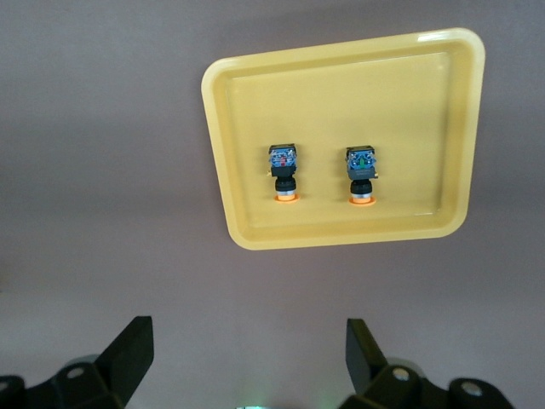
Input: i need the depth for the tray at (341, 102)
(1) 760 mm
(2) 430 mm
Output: (2) 430 mm
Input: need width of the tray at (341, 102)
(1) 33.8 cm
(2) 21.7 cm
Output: (1) 33.8 cm
